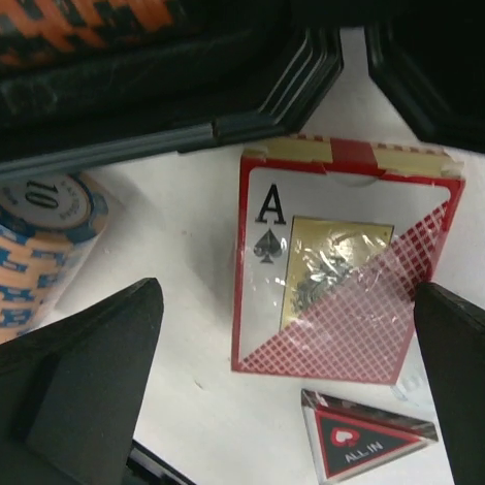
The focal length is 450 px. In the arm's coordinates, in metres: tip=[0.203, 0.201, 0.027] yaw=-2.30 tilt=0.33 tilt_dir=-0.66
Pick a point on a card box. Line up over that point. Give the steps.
Card box: at (336, 263)
Spot straight below the gripper: (286, 288)
Offset right in the picture ≈ 0.016 m
Offset up in the picture ≈ 0.010 m
Picture right, in the arm's axes = (cos(yaw), sin(yaw)) = (cos(-2.30), sin(-2.30)) = (-0.666, -0.746)
Picture up, in the arm's axes = (-sin(yaw), cos(yaw)) = (0.746, -0.666)
Move = offset right × picture right + offset up × picture up = 0.016 × (-0.666, -0.746) + 0.010 × (0.746, -0.666) = (-0.003, -0.019) m
Goal = tip + move = (0.203, 0.201) + (-0.003, -0.019) = (0.200, 0.182) m
Distance to move = √((-0.003)² + (-0.019)²) = 0.019 m
Lined up before moving (within 0.02 m)? 0.019 < 0.02, so yes
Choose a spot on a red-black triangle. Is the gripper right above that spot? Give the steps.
Red-black triangle: at (362, 442)
Spot straight below the gripper: (286, 288)
Offset right in the picture ≈ 0.036 m
Offset up in the picture ≈ -0.106 m
Picture right, in the arm's axes = (cos(yaw), sin(yaw)) = (cos(-2.30), sin(-2.30)) = (-0.666, -0.746)
Picture up, in the arm's axes = (-sin(yaw), cos(yaw)) = (0.746, -0.666)
Move = offset right × picture right + offset up × picture up = 0.036 × (-0.666, -0.746) + (-0.106) × (0.746, -0.666) = (-0.103, 0.044) m
Goal = tip + move = (0.203, 0.201) + (-0.103, 0.044) = (0.100, 0.245) m
Distance to move = √((-0.103)² + 0.044²) = 0.112 m
Lined up (within 0.02 m)? 0.112 ≥ 0.02, so no
